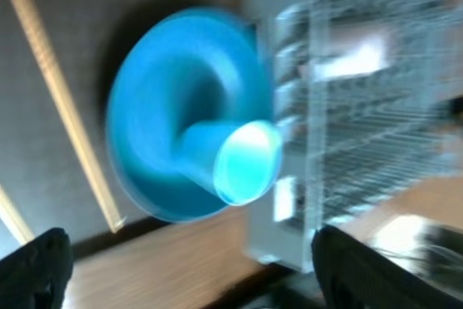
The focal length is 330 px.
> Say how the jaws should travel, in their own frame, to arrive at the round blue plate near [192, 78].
Right: 0.1 in; down: 1.4 in; forward: 10.8 in
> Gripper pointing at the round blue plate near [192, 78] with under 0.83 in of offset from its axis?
No
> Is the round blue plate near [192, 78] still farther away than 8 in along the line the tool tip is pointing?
Yes
